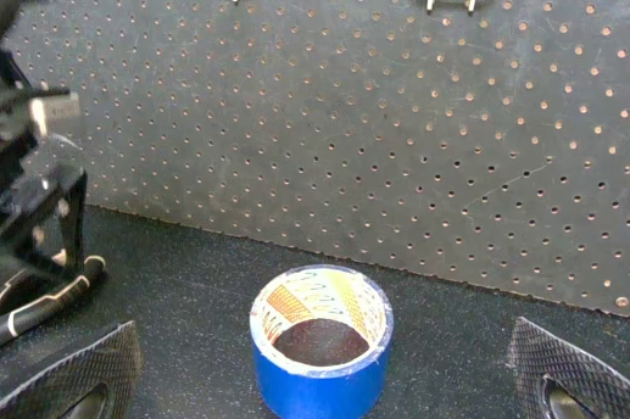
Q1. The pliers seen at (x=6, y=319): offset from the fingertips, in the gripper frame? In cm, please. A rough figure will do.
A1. 23 cm to the left, then 13 cm down, then 13 cm forward

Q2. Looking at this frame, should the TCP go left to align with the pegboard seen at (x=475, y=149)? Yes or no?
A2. no

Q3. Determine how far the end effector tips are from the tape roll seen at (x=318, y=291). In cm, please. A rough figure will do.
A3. approx. 17 cm

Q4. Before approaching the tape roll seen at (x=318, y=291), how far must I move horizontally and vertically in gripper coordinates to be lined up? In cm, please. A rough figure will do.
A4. 1 cm to the left, then 11 cm down

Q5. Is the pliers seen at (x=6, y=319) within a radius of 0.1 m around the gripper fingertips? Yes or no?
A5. no

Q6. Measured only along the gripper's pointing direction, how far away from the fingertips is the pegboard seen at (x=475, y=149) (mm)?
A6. approx. 224 mm

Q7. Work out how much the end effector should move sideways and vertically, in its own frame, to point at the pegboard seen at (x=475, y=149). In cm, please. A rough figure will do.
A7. 11 cm to the right, then 4 cm down

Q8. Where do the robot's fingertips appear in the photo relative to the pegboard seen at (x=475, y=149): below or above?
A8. below

